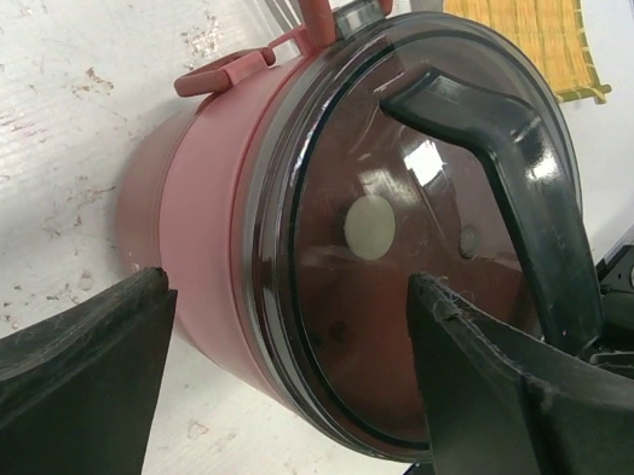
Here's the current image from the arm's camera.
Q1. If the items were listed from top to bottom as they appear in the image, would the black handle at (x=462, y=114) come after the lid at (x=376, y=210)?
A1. No.

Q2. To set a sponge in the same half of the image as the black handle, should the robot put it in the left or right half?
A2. Right.

